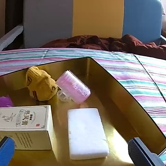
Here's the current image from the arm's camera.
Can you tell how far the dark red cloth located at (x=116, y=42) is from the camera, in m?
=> Somewhere near 0.806m.
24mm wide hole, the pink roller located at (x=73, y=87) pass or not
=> no
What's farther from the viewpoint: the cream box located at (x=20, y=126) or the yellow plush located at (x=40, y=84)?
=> I think the yellow plush.
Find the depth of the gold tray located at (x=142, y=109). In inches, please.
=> Somewhere near 8.2in.
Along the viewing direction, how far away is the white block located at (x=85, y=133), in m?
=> Somewhere near 0.210m.
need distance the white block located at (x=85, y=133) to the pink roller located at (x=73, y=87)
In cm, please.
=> About 9.1cm, straight-line.
